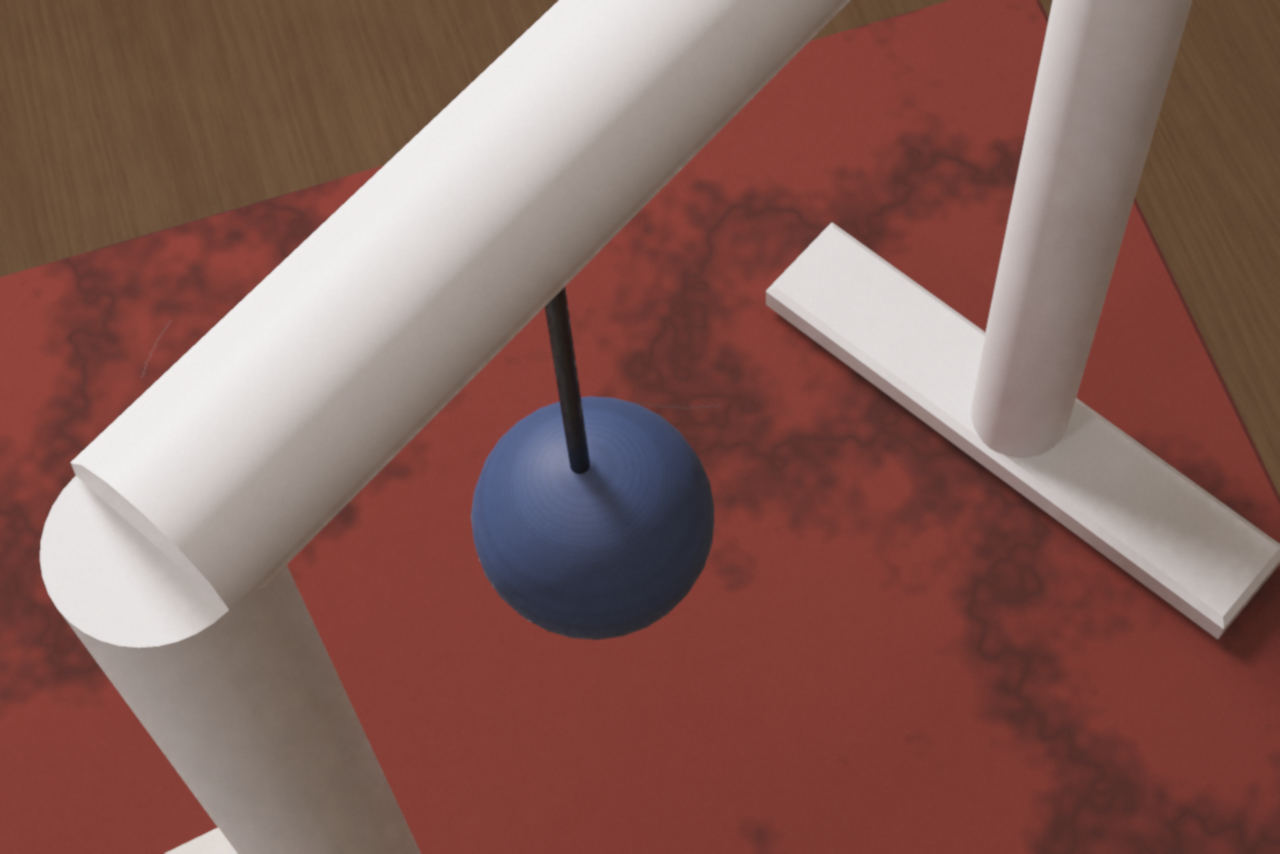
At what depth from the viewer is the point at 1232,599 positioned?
0.630 metres

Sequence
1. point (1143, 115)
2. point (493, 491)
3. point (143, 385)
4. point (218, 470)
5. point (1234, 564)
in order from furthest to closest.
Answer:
point (143, 385) → point (1234, 564) → point (1143, 115) → point (493, 491) → point (218, 470)

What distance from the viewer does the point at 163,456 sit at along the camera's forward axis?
27.8 cm

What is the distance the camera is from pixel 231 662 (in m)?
0.295

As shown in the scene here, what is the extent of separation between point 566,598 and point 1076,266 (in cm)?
20.5

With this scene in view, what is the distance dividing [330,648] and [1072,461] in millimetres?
212

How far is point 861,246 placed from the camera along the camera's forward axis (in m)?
0.681

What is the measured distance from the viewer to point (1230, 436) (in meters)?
0.666

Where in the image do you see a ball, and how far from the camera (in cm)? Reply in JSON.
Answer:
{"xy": [594, 521], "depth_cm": 39.1}

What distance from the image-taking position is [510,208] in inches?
11.52

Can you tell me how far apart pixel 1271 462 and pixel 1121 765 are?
1.001 meters

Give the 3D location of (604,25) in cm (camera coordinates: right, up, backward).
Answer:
(-0.5, 5.2, -30.2)

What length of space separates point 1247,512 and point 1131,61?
8.54 inches

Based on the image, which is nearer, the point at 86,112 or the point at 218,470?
the point at 218,470

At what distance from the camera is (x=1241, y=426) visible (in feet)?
2.190

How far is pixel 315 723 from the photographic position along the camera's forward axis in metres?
0.331

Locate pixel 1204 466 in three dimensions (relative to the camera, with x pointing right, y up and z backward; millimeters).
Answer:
(160, -11, -663)

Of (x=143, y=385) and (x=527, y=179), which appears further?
(x=143, y=385)
